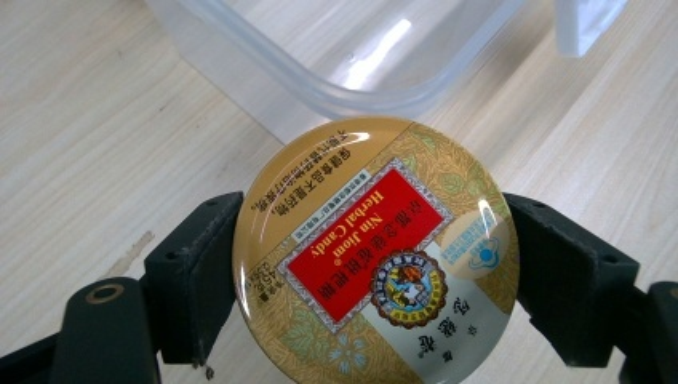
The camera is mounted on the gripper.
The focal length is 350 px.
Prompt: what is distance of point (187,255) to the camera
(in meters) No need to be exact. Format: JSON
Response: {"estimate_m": 0.07}

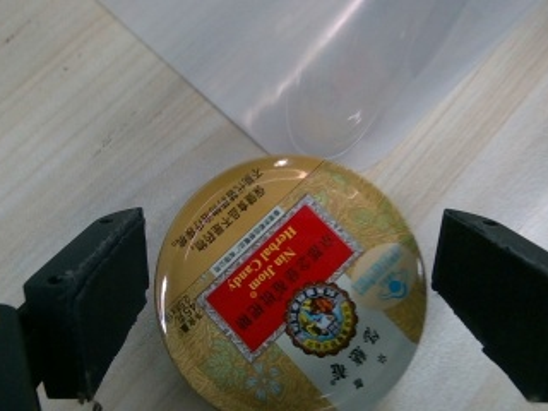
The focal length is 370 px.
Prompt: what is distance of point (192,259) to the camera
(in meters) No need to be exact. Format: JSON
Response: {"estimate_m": 0.10}

